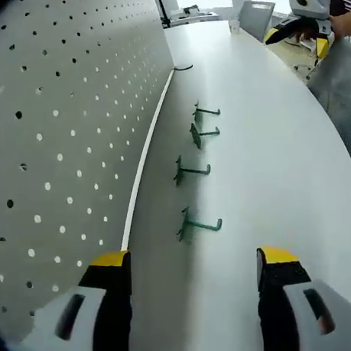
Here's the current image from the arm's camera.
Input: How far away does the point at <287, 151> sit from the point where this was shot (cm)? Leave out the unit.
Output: 19.1
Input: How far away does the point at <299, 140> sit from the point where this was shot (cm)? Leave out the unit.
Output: 19.3
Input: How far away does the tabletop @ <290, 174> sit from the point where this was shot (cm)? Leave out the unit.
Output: 17.5
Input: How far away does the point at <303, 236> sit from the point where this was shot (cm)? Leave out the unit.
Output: 13.3
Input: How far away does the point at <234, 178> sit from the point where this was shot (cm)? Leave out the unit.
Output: 19.6
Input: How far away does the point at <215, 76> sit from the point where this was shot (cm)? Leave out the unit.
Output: 34.2
